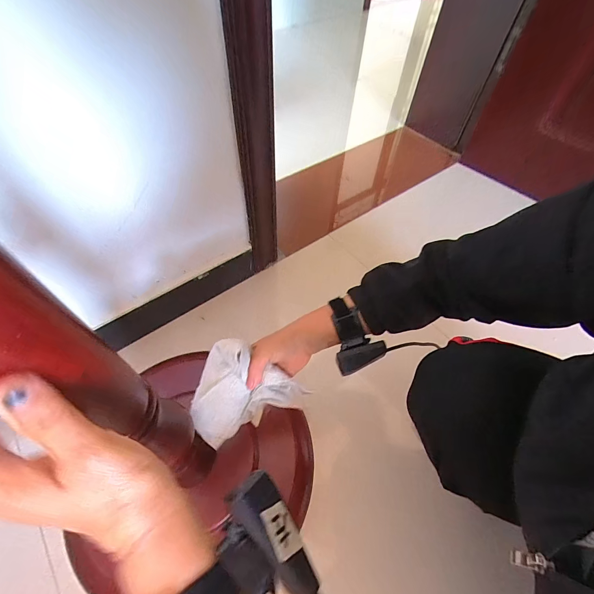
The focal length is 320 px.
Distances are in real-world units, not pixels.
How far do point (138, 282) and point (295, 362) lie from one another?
1.218 ft

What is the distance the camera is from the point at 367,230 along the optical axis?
1085mm

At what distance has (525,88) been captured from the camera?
928 mm

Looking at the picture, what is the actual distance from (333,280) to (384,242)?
1.046ft

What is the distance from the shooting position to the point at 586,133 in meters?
0.839

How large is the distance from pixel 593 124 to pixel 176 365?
3.892 ft

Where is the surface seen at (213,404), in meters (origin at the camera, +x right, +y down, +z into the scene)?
(-0.113, 0.145, 0.428)

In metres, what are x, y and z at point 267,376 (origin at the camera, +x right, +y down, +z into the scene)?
(-0.040, 0.108, 0.427)

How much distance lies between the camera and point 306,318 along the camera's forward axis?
1.470ft

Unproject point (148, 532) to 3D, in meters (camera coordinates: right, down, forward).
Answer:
(-0.083, 0.130, 0.175)

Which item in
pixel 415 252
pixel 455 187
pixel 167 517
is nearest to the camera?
pixel 167 517

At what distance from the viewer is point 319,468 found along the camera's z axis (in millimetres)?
697

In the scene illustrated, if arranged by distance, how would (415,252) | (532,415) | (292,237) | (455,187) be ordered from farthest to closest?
(292,237), (415,252), (455,187), (532,415)

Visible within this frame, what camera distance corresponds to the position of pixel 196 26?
427 millimetres

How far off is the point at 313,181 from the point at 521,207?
79.1cm

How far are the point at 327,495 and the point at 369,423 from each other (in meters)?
0.177

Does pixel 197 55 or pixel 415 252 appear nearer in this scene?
pixel 197 55

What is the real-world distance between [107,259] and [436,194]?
3.338 ft

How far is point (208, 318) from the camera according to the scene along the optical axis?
753mm

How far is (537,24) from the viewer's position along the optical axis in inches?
30.43

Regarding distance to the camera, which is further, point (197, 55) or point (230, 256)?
point (230, 256)

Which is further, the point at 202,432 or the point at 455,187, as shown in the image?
the point at 455,187

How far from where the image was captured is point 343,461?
70.6 centimetres
